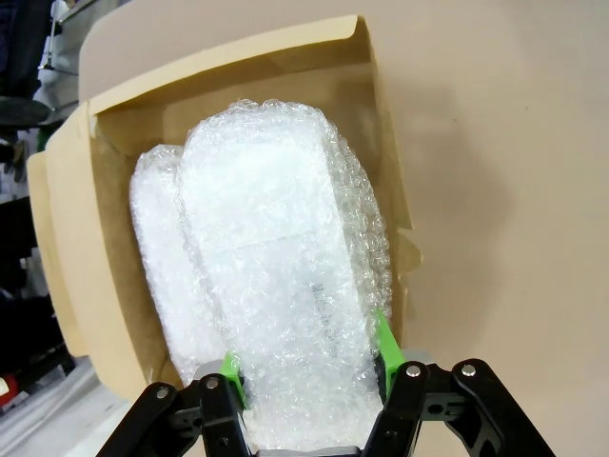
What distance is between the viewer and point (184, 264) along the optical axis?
0.199 metres

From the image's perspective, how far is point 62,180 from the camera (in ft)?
0.734

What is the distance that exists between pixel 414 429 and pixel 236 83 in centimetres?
23.8

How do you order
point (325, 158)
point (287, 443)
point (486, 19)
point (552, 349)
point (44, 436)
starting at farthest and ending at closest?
point (44, 436) > point (552, 349) > point (486, 19) > point (287, 443) > point (325, 158)

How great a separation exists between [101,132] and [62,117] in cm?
169.8

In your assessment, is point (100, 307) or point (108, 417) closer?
point (100, 307)

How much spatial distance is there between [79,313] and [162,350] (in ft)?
0.351

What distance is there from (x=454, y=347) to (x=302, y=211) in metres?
0.215

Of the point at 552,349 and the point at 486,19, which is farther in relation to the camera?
the point at 552,349

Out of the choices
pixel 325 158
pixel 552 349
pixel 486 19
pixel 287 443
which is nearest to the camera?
pixel 325 158

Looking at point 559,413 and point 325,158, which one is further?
point 559,413

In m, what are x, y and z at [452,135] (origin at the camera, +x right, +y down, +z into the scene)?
(0.100, -0.068, 0.219)

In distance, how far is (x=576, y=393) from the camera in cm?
22.7

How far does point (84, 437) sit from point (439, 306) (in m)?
1.421

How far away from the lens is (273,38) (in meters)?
0.146

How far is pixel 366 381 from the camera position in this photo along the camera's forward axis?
116 mm

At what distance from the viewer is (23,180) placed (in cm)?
145.3

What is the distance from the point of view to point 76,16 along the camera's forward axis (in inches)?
51.40

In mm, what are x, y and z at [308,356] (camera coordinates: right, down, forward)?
(0, 42, 114)

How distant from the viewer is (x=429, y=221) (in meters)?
0.236

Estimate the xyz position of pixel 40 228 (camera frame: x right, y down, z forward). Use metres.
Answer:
(-0.289, -0.006, 0.296)

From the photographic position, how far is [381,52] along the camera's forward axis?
0.218m

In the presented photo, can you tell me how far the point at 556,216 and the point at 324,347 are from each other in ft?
0.680
